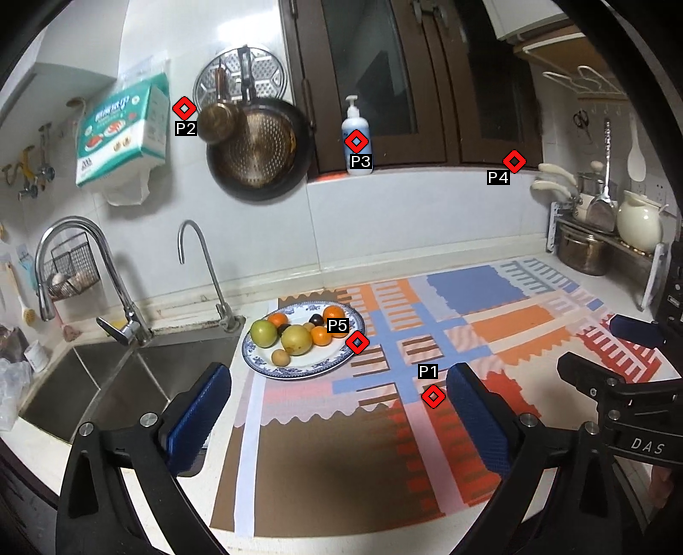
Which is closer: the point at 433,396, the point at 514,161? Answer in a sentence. The point at 433,396 is nearer the lens.
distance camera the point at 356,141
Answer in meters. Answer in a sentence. It's roughly 0.495 metres from the lens.
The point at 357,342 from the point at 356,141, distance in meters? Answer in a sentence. They're about 0.408 metres apart.
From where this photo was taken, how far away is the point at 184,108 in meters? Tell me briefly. About 0.399 metres.
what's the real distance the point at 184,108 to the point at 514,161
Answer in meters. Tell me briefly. About 0.885 metres, straight-line.
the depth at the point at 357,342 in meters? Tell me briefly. 0.407 metres.
